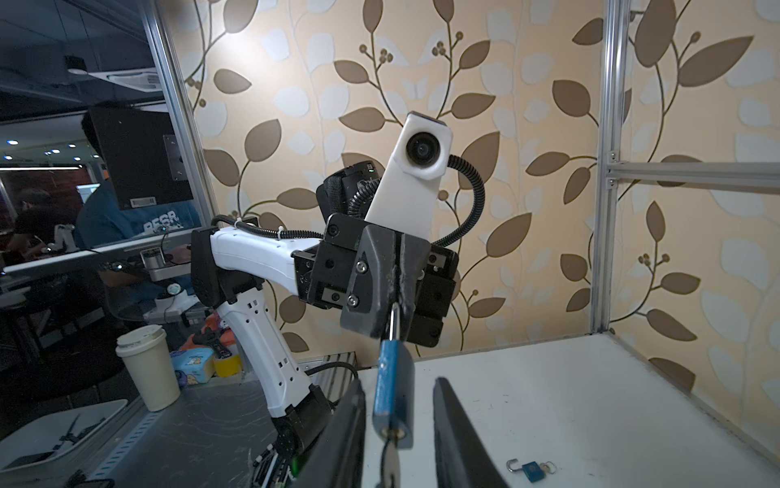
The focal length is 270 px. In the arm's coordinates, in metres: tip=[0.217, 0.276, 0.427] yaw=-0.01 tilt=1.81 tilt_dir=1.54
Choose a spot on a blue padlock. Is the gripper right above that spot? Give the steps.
Blue padlock: at (392, 388)
Going straight down, the gripper lands at: (397, 392)
Gap right in the picture ≈ -0.001 m
Gap up in the picture ≈ -0.005 m
Picture right, in the arm's axes = (cos(yaw), sin(yaw)) = (cos(-0.01), sin(-0.01)) = (1.000, -0.010)
Picture up, in the arm's axes = (-sin(yaw), cos(yaw)) = (0.010, 1.000)
Move = gap right * picture right + gap up * picture up = -0.001 * (1.000, -0.010) + (-0.005) * (0.010, 1.000) = (-0.001, -0.005) m
New position = tip + move = (0.217, 0.276) + (-0.001, -0.005) = (0.216, 0.271) m
Length of the move = sqrt((-0.001)^2 + (-0.005)^2) = 0.005 m
Lined up (within 0.02 m)? 0.005 < 0.02, so yes
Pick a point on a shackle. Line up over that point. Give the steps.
Shackle: at (394, 321)
Going straight down, the gripper lands at: (397, 392)
Gap right in the picture ≈ 0.000 m
Gap up in the picture ≈ 0.023 m
Picture right, in the arm's axes = (cos(yaw), sin(yaw)) = (cos(-0.01), sin(-0.01)) = (1.000, -0.010)
Picture up, in the arm's axes = (-sin(yaw), cos(yaw)) = (0.010, 1.000)
Move = gap right * picture right + gap up * picture up = 0.000 * (1.000, -0.010) + 0.023 * (0.010, 1.000) = (0.000, 0.023) m
New position = tip + move = (0.217, 0.276) + (0.000, 0.023) = (0.217, 0.299) m
Length of the move = sqrt(0.000^2 + 0.023^2) = 0.023 m
Lined up to begin with (within 0.02 m)? 0.023 >= 0.02, so no
